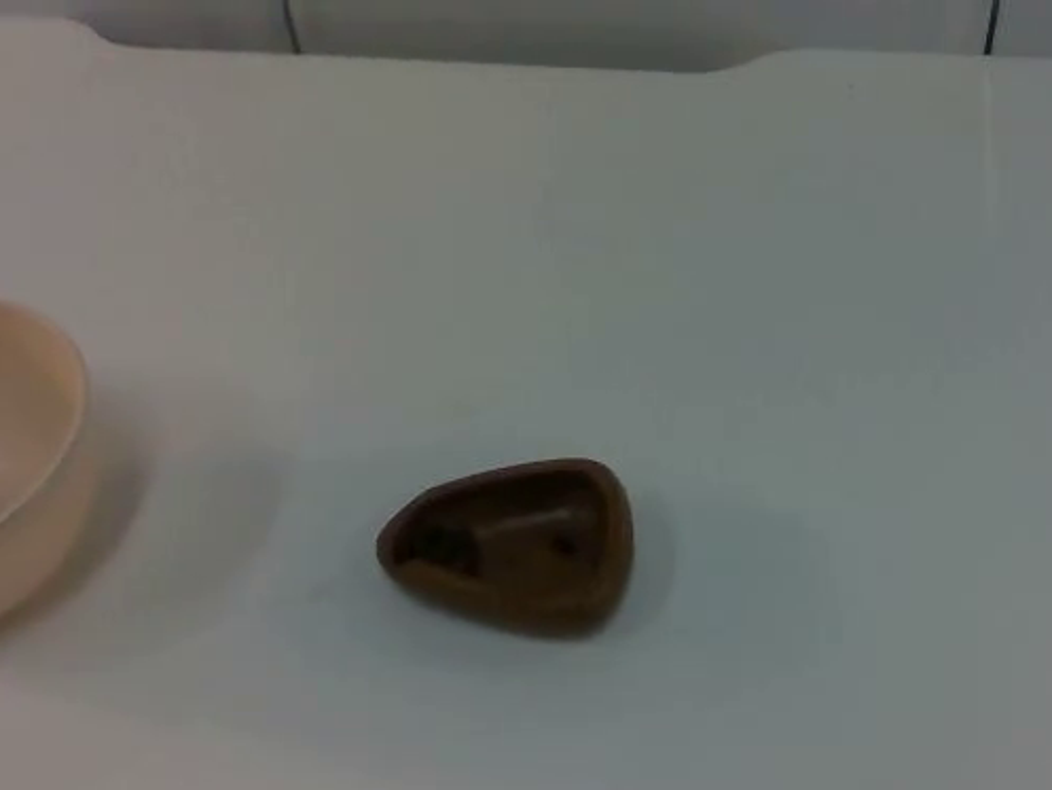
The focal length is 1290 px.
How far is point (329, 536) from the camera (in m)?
0.503
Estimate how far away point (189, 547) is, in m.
0.501
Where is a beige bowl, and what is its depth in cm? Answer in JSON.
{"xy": [49, 358], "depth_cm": 48.7}
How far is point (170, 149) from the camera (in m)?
0.677
